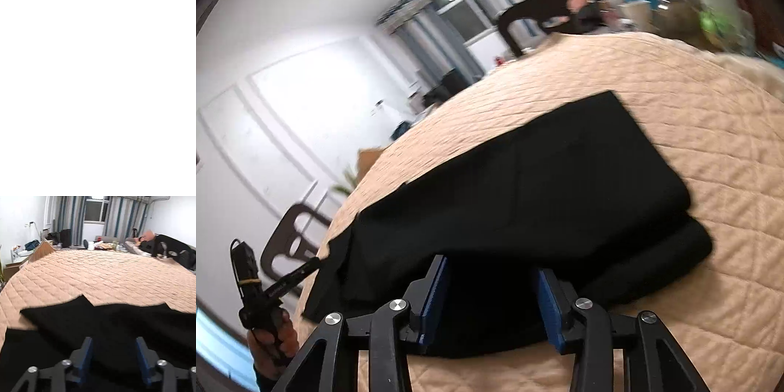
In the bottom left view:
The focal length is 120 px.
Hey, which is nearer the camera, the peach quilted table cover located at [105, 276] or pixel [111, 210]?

peach quilted table cover located at [105, 276]

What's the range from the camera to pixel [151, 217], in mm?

3204

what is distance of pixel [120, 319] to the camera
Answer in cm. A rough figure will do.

20

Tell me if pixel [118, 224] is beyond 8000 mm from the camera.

no

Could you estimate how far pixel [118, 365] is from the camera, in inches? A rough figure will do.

5

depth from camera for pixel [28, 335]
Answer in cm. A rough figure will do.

16

